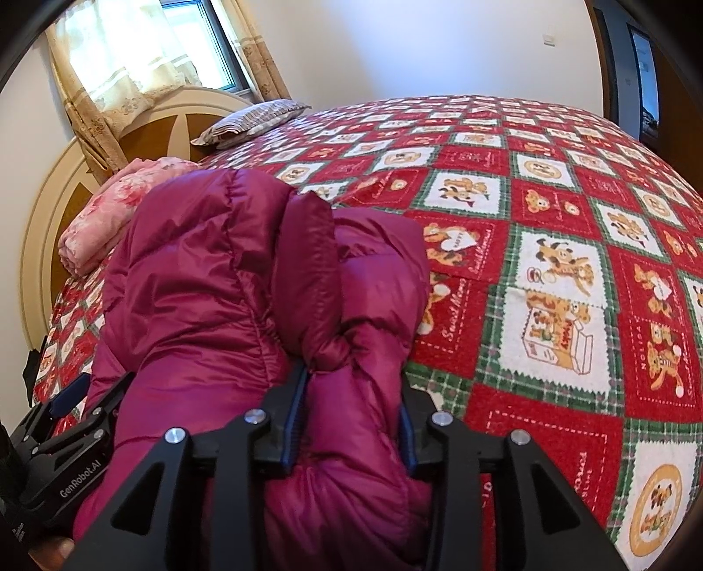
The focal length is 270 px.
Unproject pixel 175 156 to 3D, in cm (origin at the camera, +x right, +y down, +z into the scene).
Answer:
(-87.3, -74.6, 105.2)

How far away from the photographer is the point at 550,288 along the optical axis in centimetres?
13.6

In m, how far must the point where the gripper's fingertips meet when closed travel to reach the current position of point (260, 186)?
0.11

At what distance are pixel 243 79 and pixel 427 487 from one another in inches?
84.03

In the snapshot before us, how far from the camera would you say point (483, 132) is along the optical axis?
1.183ft

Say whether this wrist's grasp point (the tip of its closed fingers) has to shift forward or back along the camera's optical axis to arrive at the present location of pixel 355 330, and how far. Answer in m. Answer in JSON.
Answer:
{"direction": "back", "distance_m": 0.024}

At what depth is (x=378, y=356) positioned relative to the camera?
9.9 centimetres

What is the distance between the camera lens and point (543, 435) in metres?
0.09

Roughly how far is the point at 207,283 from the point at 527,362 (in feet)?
0.54

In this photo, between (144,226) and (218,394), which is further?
(144,226)

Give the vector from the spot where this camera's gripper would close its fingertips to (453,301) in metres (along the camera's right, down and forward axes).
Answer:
(0.065, -0.036, 0.024)

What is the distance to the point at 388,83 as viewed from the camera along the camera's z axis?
5.087 ft

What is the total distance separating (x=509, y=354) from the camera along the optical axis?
0.12 m

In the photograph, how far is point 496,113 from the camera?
19.31 inches

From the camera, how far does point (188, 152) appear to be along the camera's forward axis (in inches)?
43.73

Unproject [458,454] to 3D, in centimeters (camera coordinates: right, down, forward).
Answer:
(3.0, 4.1, 5.7)

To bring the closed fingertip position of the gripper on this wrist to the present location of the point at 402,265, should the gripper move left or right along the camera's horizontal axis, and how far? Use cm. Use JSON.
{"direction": "right", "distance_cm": 2.6}

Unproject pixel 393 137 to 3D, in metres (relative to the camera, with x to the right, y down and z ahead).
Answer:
(0.094, -0.302, 0.432)

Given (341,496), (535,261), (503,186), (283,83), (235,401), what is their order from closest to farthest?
(341,496), (235,401), (535,261), (503,186), (283,83)

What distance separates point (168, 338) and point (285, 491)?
0.302ft

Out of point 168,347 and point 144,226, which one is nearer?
point 168,347

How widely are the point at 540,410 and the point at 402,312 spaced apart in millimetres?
85

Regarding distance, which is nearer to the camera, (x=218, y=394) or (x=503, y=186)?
(x=218, y=394)

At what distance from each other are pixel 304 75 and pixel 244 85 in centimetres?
63.3

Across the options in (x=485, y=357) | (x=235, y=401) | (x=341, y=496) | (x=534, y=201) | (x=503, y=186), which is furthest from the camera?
(x=503, y=186)

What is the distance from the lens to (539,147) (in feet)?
0.93

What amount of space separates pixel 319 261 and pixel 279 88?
79.41 inches
